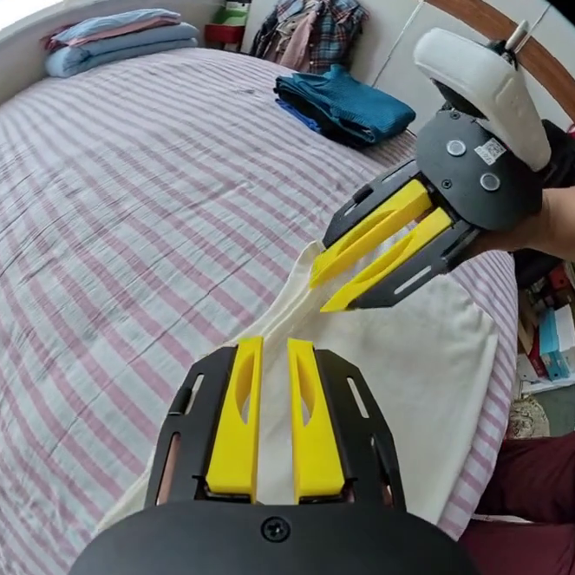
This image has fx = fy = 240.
If I'm looking through this camera, how far away is the spot at 251,540?
1: 0.4 cm
2: 1.6 cm
3: 0.8 cm
4: 3.3 cm
4: 3.3 cm
Work out which of the spot at 178,136 and the spot at 403,363 is closer to the camera.
1: the spot at 178,136
2: the spot at 403,363
2: the spot at 403,363
does the spot at 206,245 sit closer to the lens than the spot at 225,140 does
1: Yes
2: No
1: Yes
Is the spot at 339,134 less than 110 cm away from where the picture was taken?
1: No
2: Yes
2: Yes
Distance of the spot at 227,255 from the lens?
1: 45.8 cm
2: 16.7 cm
3: 27.7 cm
3: 27.7 cm
